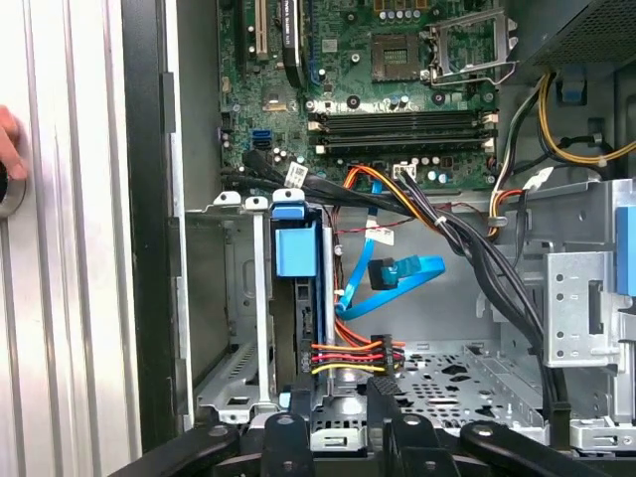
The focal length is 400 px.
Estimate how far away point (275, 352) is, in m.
0.223
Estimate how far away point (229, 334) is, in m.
0.366
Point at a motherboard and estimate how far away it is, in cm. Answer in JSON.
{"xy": [328, 91], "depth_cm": 35.0}
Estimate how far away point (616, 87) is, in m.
0.344
